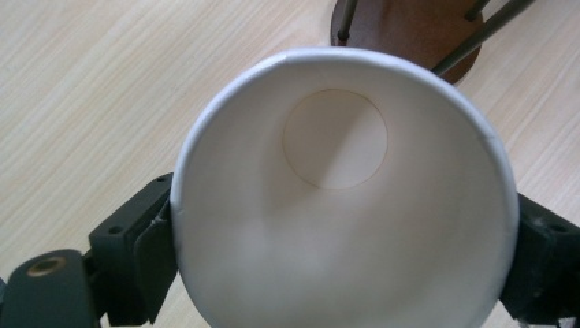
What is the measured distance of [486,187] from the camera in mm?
70

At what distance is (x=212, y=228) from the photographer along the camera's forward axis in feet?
0.282

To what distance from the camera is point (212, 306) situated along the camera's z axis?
7.8 centimetres

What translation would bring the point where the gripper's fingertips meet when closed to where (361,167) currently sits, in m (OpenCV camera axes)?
(0.025, -0.006, 0.031)

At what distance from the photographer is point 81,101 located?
230 millimetres

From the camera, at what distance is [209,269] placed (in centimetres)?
8.2

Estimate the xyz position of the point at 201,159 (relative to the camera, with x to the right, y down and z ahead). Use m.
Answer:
(-0.022, -0.001, 0.074)

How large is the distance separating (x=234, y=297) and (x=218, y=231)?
0.019 meters

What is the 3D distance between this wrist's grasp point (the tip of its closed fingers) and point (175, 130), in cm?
15.0

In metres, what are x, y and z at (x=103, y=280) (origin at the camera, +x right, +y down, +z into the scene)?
(-0.040, 0.025, 0.063)

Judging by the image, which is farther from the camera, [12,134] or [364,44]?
[12,134]

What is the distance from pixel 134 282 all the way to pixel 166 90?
0.194 metres

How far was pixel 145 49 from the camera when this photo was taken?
0.232m

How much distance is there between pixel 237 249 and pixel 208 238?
0.45 inches

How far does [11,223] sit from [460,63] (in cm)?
35.0

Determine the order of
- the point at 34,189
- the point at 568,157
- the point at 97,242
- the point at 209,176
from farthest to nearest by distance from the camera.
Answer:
the point at 34,189 > the point at 568,157 > the point at 209,176 > the point at 97,242

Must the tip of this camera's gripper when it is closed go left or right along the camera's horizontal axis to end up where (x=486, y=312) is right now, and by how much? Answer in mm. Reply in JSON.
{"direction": "right", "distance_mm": 38}

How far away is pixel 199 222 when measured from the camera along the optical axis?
0.081m

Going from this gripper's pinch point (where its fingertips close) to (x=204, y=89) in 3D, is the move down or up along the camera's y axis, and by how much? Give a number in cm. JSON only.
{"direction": "up", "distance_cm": 6.4}

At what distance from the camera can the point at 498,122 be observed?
8.28 inches

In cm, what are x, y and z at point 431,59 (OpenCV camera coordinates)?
(9.9, -7.3, 20.7)

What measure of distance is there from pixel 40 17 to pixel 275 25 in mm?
193

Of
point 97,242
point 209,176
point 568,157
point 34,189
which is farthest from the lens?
point 34,189

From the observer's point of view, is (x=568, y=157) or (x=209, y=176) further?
(x=568, y=157)

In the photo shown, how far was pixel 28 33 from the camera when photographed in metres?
0.239

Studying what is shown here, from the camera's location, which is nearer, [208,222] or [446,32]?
[208,222]

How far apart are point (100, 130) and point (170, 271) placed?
0.653 ft
